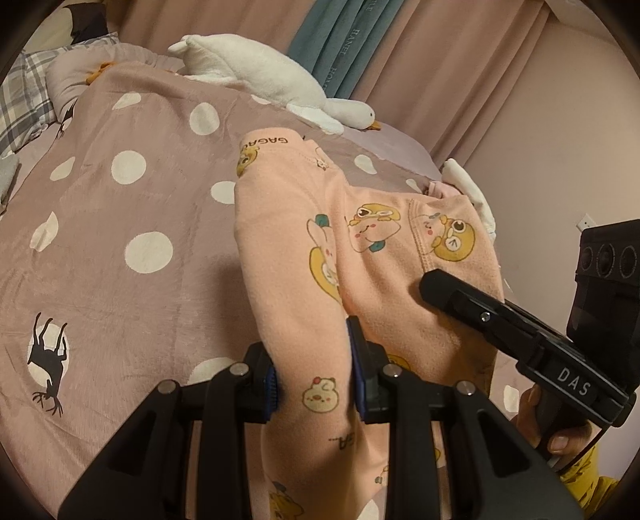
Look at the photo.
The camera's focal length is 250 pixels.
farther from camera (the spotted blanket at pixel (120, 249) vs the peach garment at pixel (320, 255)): The spotted blanket.
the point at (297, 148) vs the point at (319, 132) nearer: The point at (297, 148).
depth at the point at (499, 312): 4 inches.
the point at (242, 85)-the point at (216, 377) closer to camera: The point at (216, 377).
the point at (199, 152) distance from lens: 15 inches.
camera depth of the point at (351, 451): 3 inches.
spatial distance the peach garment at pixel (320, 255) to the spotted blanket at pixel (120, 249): 11 inches.
